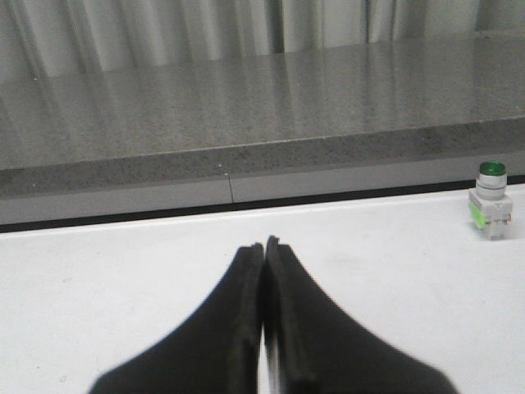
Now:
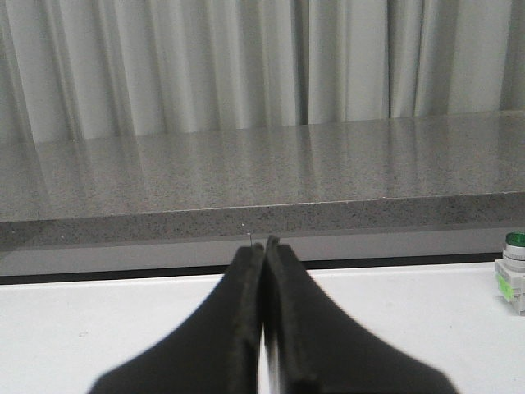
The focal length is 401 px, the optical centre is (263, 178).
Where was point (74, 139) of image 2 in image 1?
[35, 77]
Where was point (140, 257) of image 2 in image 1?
[118, 202]
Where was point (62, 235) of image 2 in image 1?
[33, 184]
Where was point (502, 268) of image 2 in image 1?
[475, 196]
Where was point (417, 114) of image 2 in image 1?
[395, 38]
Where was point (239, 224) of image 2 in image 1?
[216, 165]
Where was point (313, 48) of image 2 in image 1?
out of view
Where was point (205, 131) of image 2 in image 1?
[176, 64]
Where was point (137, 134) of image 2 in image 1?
[103, 69]
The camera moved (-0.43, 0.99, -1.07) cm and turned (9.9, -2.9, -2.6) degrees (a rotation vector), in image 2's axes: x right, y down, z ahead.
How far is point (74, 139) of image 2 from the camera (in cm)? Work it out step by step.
Match in image 1: (35, 77)
Lens distortion: small
Without the rotation = (35, 77) rotated by (-9.9, 2.9, 2.6) degrees = (70, 141)
Disparity in x = 70 - 74 = -4 px, too small to triangulate
Depth ≈ 120.2 cm
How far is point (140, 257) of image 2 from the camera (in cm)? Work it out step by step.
Match in image 1: (118, 202)
Lens distortion: small
Without the rotation = (118, 202) rotated by (-9.9, 2.9, 2.6) degrees = (135, 266)
Disparity in y = 266 - 257 = 9 px, too small to triangulate
Depth ≈ 55.8 cm
